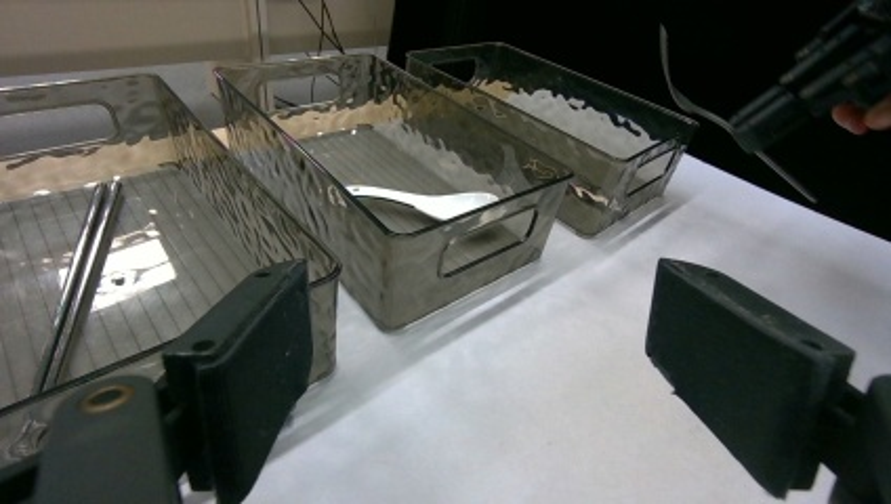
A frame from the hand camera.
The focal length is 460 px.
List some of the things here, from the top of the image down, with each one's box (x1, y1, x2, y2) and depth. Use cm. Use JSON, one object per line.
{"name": "transparent gray plastic bin", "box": [406, 42, 698, 237], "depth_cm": 49.0}
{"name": "transparent gray plastic bin", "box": [216, 55, 572, 332], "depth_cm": 45.3}
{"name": "transparent gray plastic bin", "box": [0, 76, 340, 454], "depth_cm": 32.9}
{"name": "white spoon", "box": [347, 185, 498, 220], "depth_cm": 36.7}

